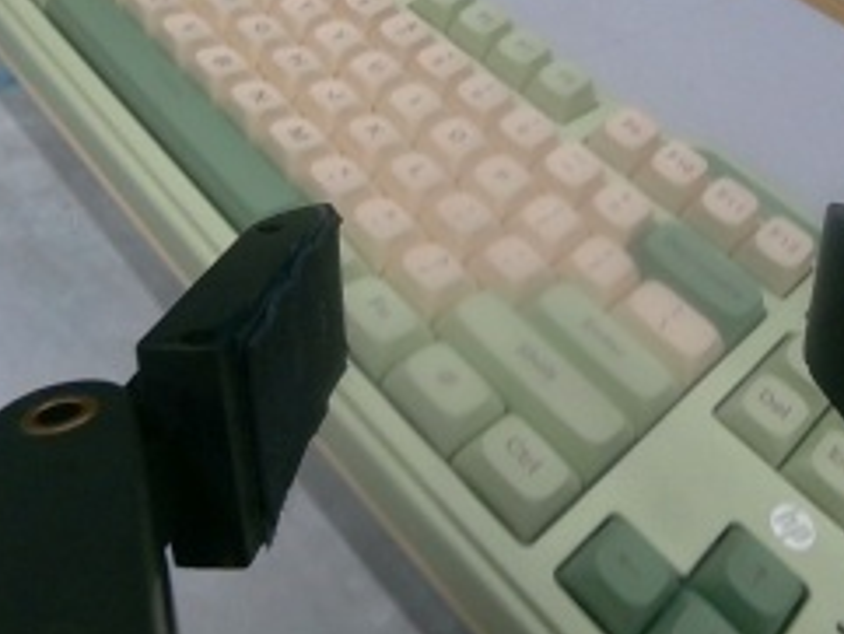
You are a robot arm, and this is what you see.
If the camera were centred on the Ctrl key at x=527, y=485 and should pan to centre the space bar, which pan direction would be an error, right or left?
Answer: right
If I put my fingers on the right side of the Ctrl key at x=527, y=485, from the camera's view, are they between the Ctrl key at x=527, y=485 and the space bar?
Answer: no
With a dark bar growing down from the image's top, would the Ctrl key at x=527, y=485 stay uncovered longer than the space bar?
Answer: yes
